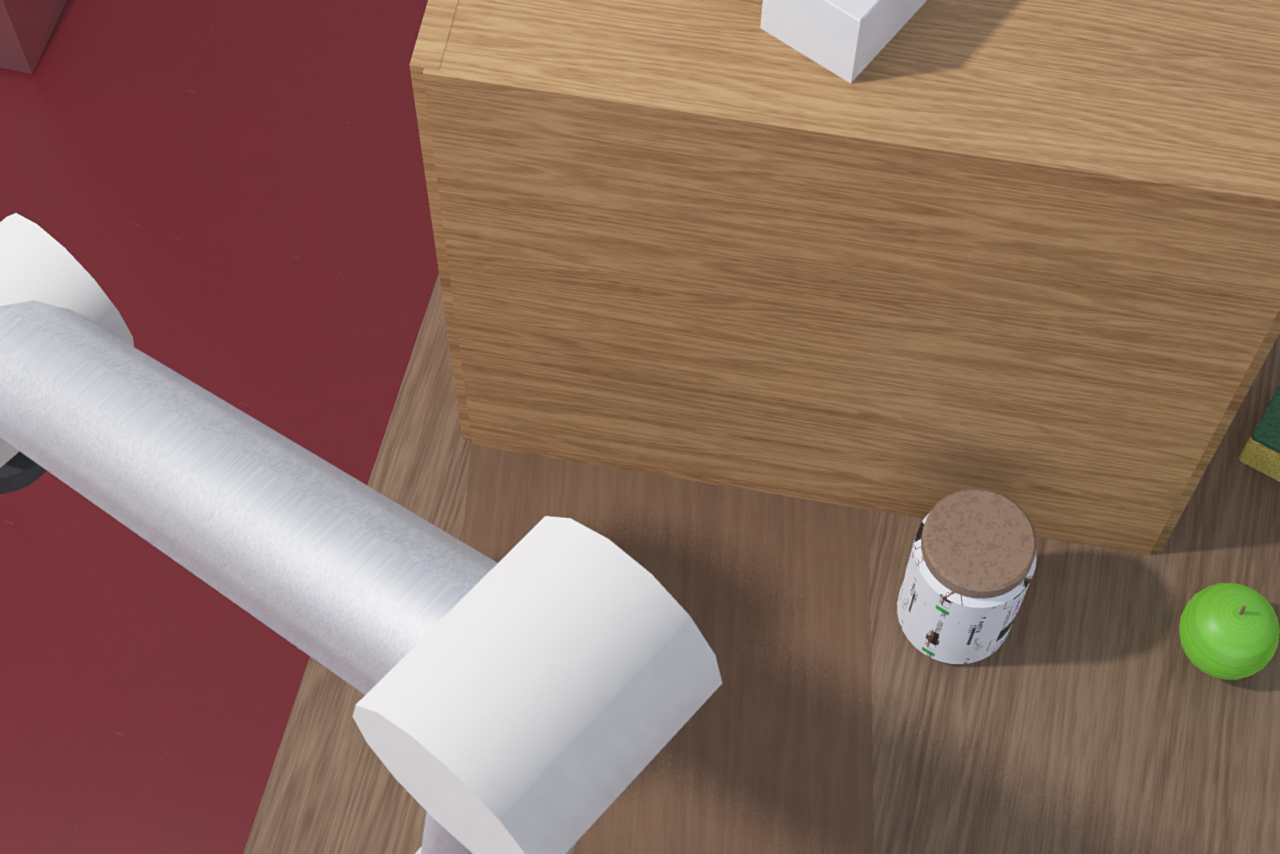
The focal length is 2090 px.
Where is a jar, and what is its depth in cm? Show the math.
Pixel: (967, 576)
Edges: (911, 554), (1022, 598)
Size in the image = √((1022 - 911)² + (598 - 554)²) = 119 px
Real size ≈ 7.4 cm
Depth = focal length · real size / size in the image = 2090 · 7.4 / 119 = 130.0 cm
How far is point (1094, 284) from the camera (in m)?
1.167
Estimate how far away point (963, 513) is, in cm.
132.1
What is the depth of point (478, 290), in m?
1.291
